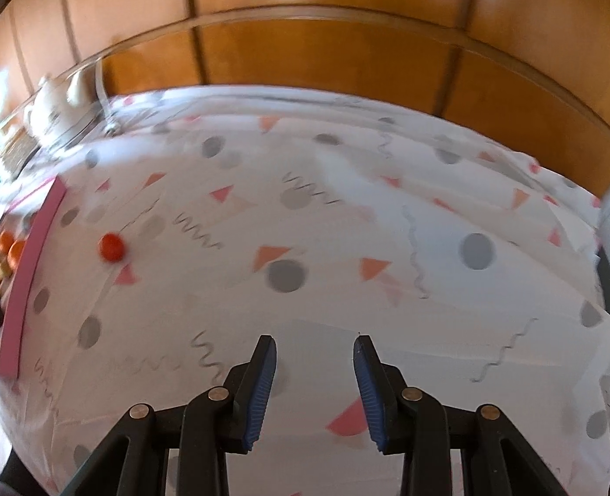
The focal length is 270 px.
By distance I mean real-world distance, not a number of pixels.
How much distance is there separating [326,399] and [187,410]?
4.64 inches

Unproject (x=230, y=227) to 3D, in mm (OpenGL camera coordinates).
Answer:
(-68, 20, -242)

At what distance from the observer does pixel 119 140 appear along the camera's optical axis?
0.310m

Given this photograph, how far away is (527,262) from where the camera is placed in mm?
170

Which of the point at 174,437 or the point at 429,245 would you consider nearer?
the point at 174,437

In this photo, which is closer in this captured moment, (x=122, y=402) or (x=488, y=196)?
(x=122, y=402)

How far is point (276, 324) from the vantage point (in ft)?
0.618

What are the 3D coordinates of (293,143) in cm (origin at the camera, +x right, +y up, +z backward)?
(-1.3, 11.9, -29.1)

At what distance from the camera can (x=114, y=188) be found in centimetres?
28.2

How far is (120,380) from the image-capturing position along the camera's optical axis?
154mm

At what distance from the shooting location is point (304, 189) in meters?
0.269

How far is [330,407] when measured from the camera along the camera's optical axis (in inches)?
6.04

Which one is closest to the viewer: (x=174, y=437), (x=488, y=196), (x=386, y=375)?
(x=174, y=437)

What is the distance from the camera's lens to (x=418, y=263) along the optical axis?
21.7 cm

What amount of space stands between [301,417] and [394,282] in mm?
125

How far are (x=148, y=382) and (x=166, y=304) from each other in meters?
0.065

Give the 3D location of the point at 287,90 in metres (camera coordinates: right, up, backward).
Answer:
(-0.028, 0.239, -0.359)

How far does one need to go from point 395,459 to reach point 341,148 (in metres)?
0.290

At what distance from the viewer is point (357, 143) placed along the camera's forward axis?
28.0 cm

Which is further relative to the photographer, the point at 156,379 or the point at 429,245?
the point at 429,245

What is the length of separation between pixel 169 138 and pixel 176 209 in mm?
130

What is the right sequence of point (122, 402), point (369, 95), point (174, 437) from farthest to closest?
point (369, 95), point (122, 402), point (174, 437)

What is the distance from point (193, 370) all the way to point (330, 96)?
37.8 cm
